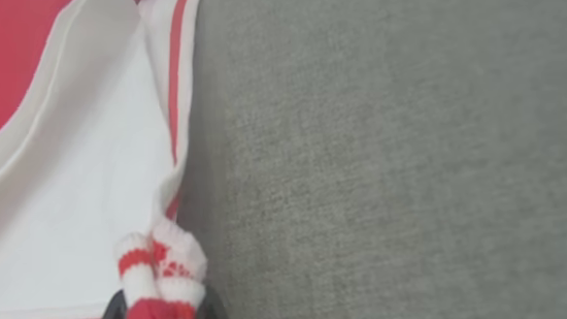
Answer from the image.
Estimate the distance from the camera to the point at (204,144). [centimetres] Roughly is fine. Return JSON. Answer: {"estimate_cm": 14}
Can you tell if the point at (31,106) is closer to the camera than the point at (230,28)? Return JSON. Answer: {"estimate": true}
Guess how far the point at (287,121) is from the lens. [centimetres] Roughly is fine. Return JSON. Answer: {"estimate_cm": 13}
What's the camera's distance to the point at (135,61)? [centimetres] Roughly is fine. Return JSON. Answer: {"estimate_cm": 14}
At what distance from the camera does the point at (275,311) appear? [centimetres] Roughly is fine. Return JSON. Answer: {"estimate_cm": 11}
